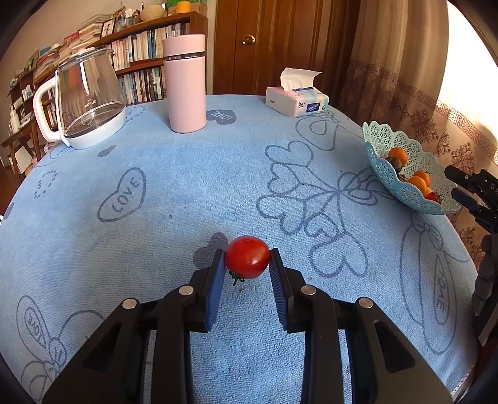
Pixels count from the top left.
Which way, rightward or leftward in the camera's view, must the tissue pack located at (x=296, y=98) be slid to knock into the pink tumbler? leftward
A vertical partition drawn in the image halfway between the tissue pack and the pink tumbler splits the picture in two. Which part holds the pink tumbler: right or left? left
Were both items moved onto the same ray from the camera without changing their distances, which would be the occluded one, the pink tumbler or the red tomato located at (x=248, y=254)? the pink tumbler
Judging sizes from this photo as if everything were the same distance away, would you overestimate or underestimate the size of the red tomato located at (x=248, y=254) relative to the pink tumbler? overestimate
